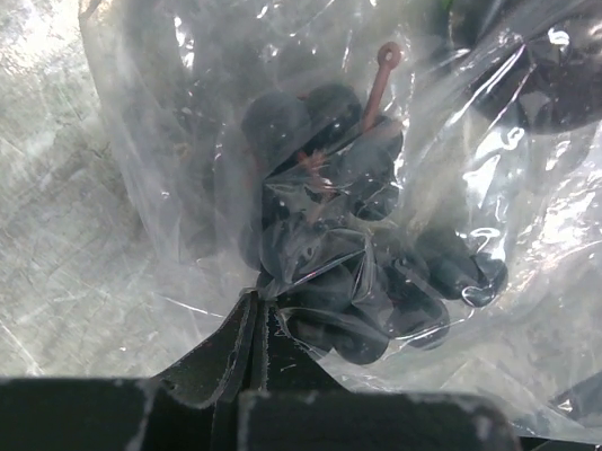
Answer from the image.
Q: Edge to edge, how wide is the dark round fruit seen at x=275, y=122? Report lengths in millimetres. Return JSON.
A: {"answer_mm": 23}
